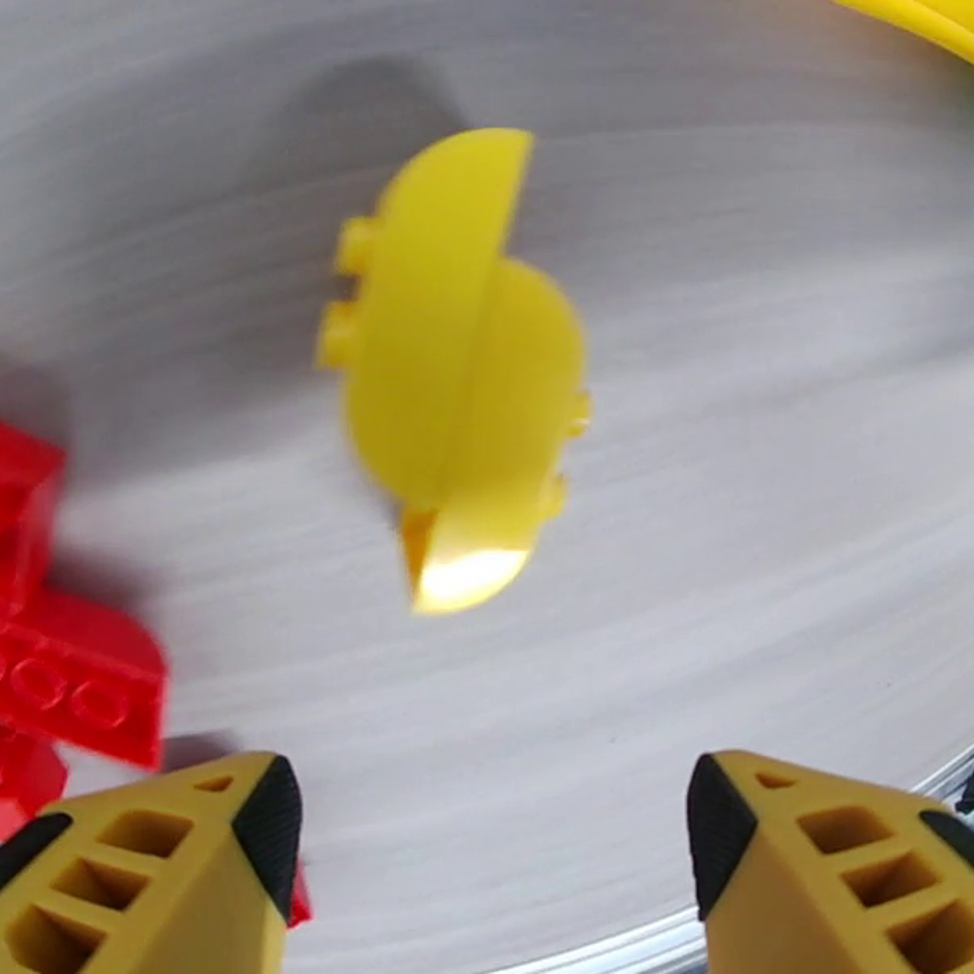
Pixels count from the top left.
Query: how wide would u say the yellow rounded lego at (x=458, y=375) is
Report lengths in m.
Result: 0.040 m
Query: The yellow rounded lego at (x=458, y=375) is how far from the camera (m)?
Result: 0.106 m
